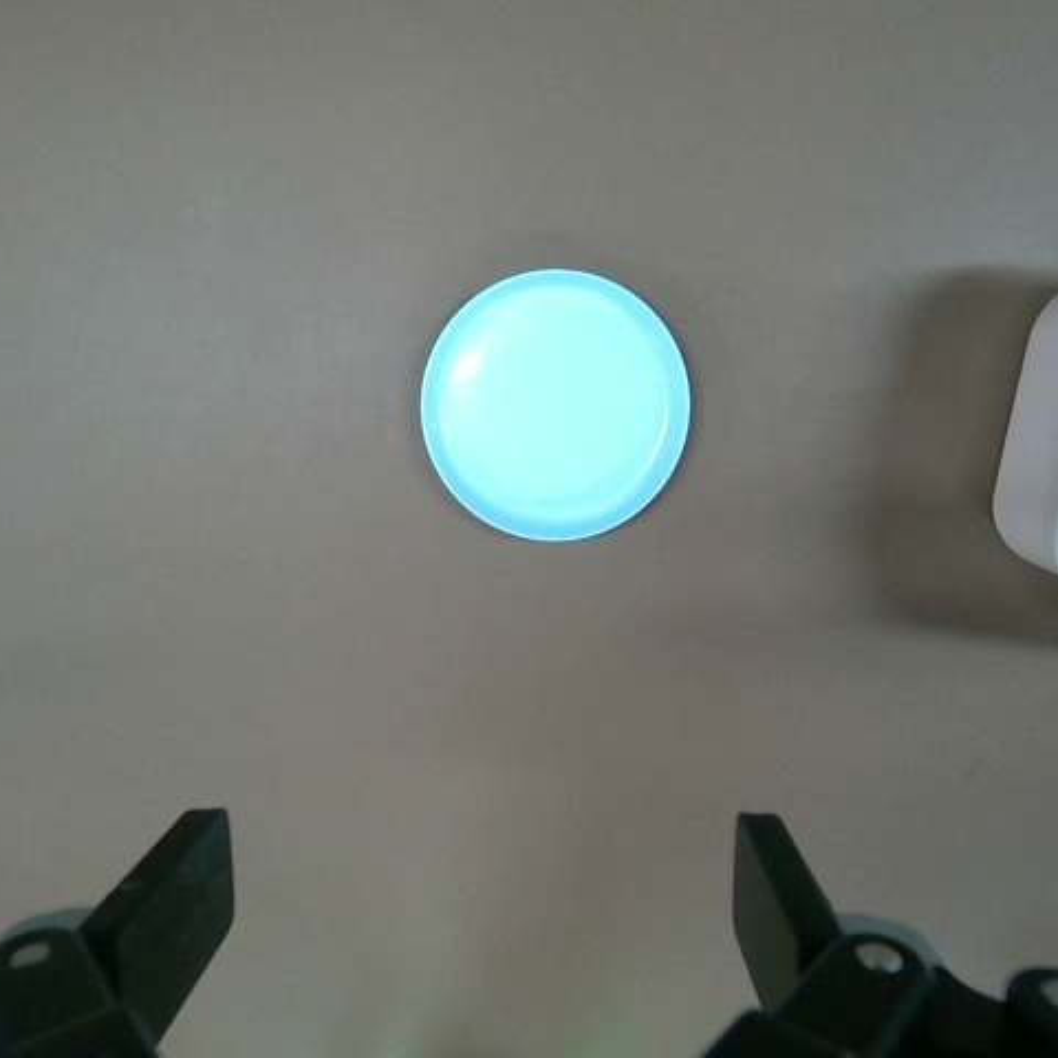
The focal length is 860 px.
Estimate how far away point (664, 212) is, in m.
0.59
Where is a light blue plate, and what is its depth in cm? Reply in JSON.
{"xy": [556, 391], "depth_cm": 59.8}
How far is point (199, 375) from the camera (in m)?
0.61
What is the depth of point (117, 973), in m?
0.11
